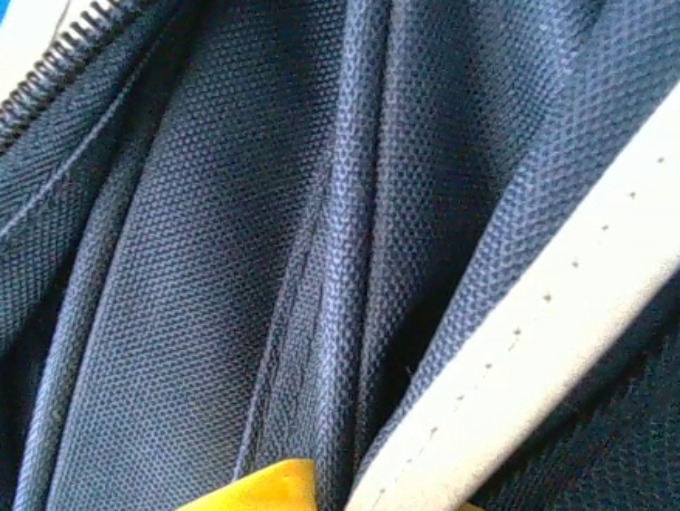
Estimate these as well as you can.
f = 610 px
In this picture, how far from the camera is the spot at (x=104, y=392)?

Its depth is about 105 millimeters.

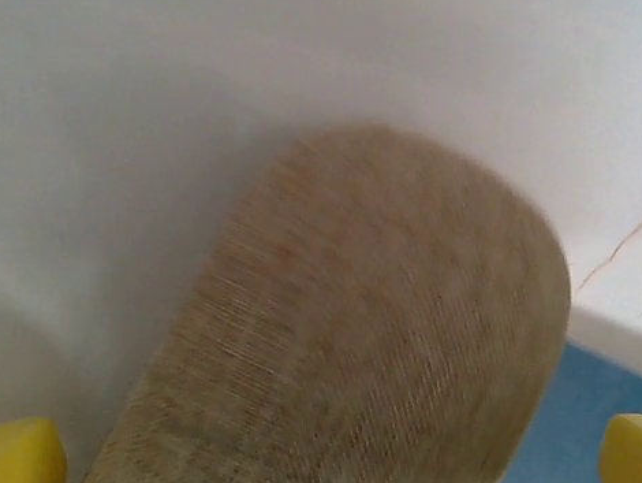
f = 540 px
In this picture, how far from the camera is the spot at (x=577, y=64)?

Its depth is about 120 millimeters.

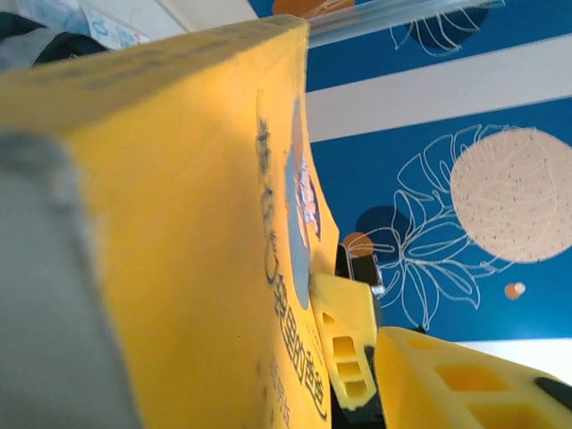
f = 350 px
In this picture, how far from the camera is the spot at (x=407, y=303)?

Its depth is about 665 millimeters.

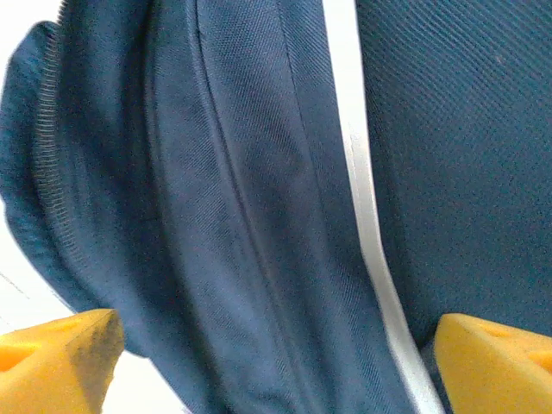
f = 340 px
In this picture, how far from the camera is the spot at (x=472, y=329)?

Its depth is about 79 millimeters.

